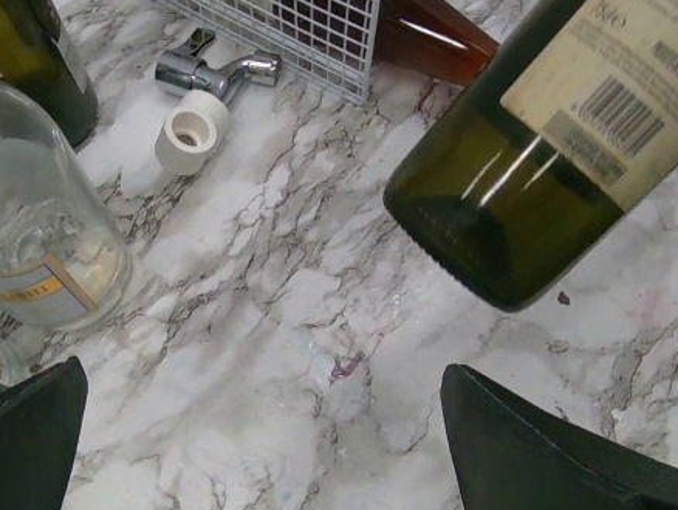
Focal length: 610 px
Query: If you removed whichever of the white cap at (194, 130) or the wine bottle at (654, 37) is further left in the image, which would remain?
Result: The wine bottle.
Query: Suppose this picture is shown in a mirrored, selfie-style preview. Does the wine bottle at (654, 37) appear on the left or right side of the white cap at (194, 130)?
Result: Left.
